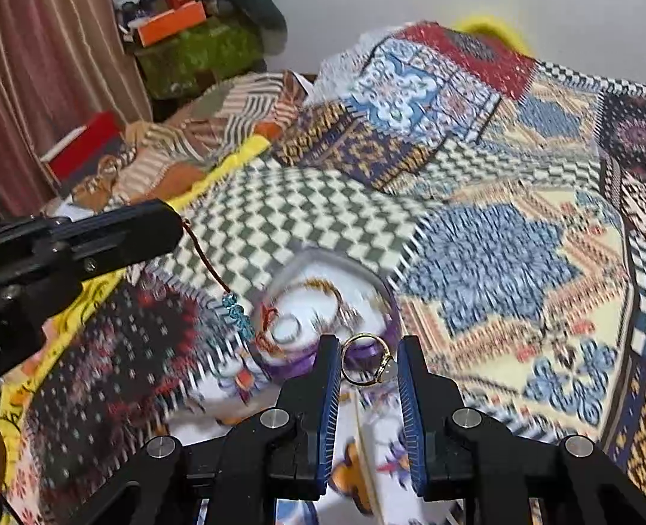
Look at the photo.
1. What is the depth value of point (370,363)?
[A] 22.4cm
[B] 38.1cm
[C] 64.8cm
[A]
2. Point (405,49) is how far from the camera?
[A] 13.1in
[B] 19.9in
[B]
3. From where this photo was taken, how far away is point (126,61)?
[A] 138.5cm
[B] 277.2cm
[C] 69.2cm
[A]
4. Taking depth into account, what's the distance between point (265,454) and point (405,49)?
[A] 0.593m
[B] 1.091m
[A]
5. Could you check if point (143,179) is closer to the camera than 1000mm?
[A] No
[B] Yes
[B]
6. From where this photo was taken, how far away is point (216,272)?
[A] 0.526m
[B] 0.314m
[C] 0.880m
[B]
